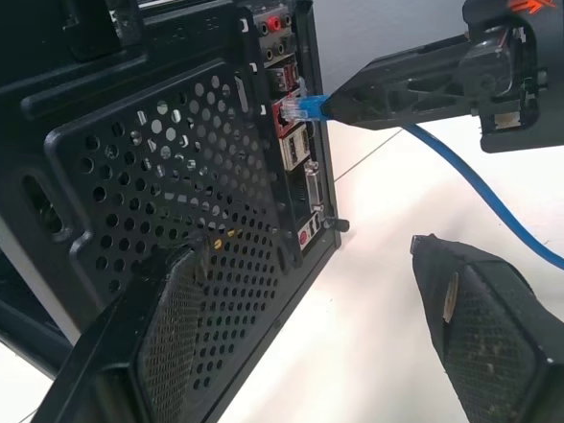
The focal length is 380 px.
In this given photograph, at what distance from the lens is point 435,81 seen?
14.2 centimetres

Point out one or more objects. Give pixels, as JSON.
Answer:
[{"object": "cord", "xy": [495, 208]}]

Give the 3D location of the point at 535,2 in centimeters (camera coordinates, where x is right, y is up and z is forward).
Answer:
(7.8, 6.4, 11.5)

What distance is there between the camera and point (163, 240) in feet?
0.488

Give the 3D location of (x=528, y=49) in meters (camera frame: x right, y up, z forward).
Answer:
(0.081, 0.053, 0.123)

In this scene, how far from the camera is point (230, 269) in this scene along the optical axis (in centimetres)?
18.9

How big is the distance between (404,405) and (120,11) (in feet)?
0.688

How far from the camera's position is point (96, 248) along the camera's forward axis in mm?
123

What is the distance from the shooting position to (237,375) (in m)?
0.207

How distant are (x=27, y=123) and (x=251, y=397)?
0.571 feet

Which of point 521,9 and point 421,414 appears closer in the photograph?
point 521,9

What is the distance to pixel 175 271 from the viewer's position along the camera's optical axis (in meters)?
0.081

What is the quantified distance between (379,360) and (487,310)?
6.39 inches

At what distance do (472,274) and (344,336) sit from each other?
17.2cm

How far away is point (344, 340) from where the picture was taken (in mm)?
230

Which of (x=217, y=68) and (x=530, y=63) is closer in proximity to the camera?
(x=530, y=63)

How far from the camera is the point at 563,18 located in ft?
0.376

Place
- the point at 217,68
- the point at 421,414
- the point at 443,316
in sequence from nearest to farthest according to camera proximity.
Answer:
the point at 443,316 → the point at 217,68 → the point at 421,414
